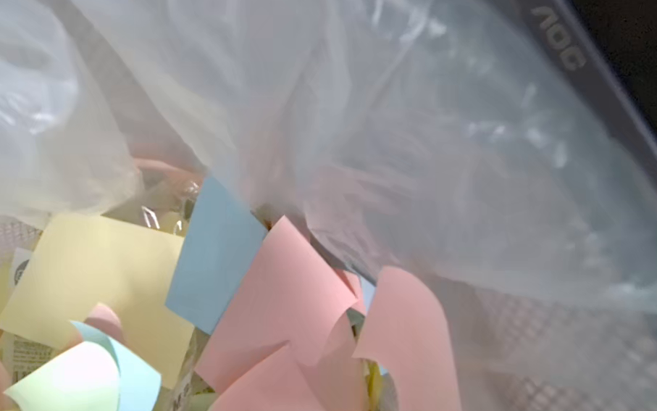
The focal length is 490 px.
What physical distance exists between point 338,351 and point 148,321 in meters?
0.094

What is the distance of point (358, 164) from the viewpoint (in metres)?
0.110

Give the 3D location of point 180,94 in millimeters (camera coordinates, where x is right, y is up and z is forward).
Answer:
(-31, 21, 99)

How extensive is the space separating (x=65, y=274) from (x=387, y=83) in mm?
157

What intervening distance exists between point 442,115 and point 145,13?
5.1 centimetres

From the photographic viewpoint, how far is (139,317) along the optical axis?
0.165m

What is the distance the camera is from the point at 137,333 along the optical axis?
0.160 m

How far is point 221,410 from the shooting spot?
0.159m

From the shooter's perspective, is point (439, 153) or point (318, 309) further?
point (318, 309)

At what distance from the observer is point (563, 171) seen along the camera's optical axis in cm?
7.3

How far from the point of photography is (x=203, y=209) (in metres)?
0.174

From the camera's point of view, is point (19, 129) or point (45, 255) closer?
point (19, 129)

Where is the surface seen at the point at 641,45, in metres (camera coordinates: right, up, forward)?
(0.090, 0.042, 0.155)

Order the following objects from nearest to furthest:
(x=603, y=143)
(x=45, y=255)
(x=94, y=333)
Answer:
(x=603, y=143) → (x=94, y=333) → (x=45, y=255)

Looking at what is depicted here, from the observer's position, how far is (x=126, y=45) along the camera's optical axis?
0.087 metres

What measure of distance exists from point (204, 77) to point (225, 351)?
10.8 cm

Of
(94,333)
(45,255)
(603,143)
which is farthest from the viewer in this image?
(45,255)

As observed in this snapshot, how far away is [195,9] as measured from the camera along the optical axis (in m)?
0.080

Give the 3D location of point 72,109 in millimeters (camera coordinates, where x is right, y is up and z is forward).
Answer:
(-44, 15, 81)

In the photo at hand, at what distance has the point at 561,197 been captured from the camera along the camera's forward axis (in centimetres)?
7.4

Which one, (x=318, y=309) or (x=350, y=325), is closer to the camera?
(x=318, y=309)

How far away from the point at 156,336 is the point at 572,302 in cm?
12.9

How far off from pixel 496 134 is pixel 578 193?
0.045ft
